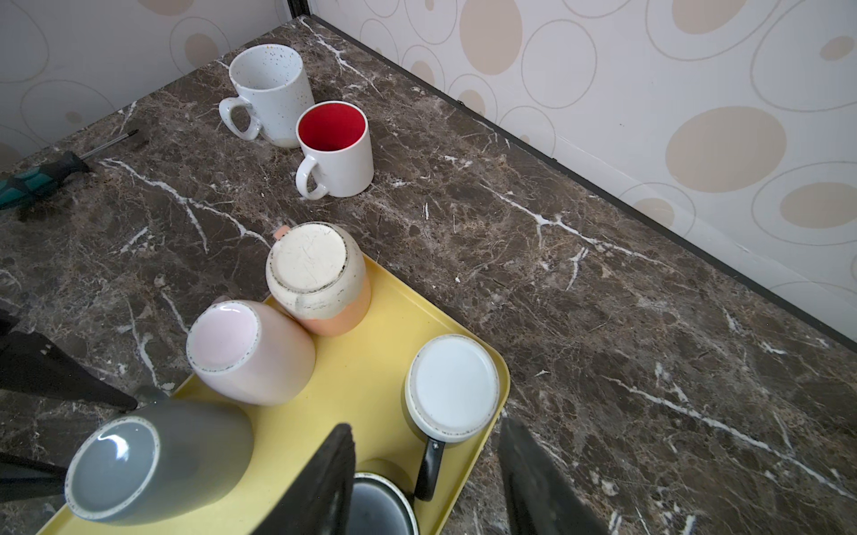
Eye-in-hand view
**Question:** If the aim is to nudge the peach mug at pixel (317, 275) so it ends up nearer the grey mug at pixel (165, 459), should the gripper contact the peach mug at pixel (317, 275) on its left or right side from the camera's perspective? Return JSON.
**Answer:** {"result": "right"}

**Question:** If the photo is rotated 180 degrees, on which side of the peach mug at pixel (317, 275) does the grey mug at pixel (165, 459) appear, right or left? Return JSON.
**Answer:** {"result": "right"}

